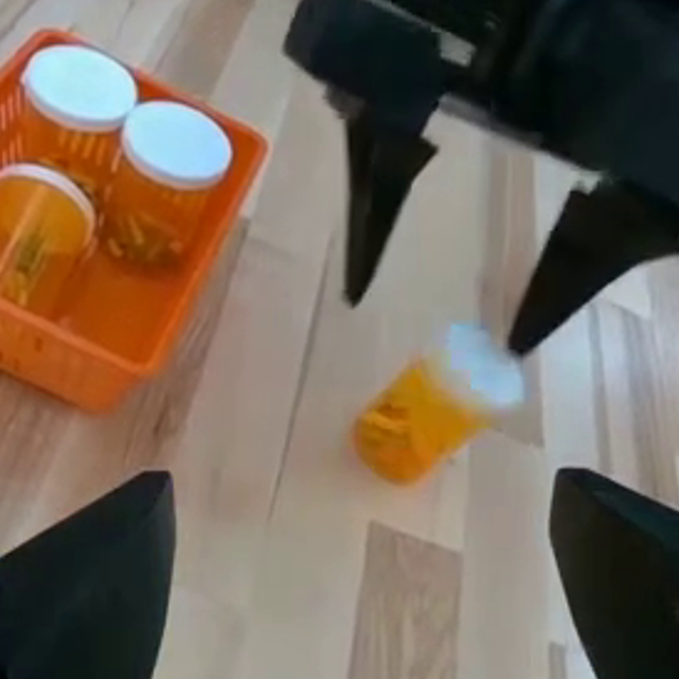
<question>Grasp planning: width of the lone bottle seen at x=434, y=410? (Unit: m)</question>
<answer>0.039 meters</answer>
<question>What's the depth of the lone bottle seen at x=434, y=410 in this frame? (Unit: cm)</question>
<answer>32.2 centimeters</answer>
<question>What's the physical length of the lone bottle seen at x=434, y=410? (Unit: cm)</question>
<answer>7.8 centimeters</answer>
